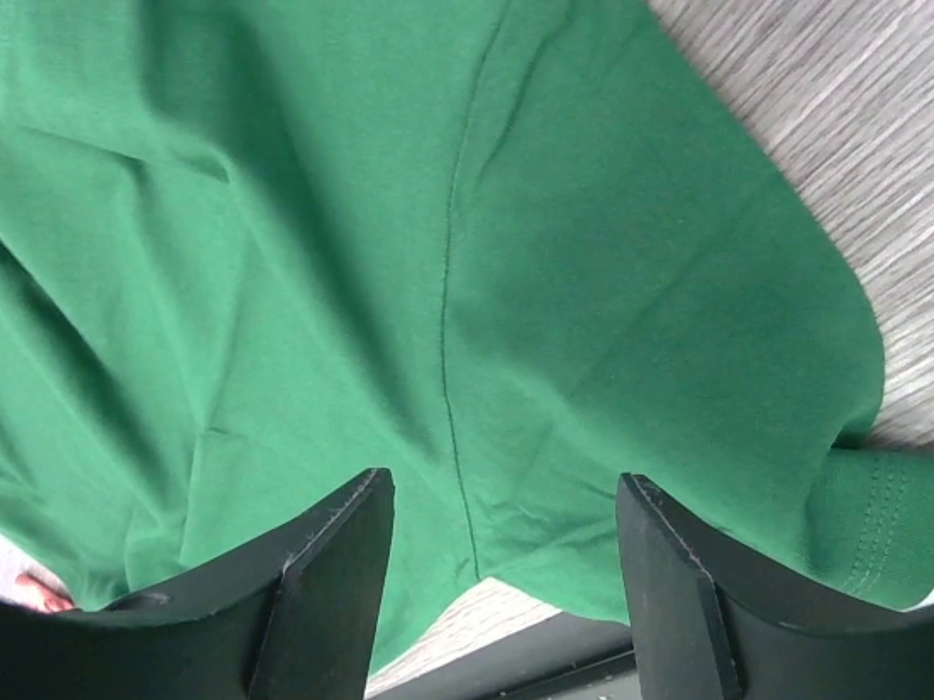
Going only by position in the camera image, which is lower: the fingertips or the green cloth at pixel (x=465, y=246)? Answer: the fingertips
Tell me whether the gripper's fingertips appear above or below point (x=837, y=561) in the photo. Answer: above
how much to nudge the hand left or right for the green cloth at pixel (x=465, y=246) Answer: 1.2 cm to the left
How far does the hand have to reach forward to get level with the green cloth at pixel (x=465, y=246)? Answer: 7.8 cm
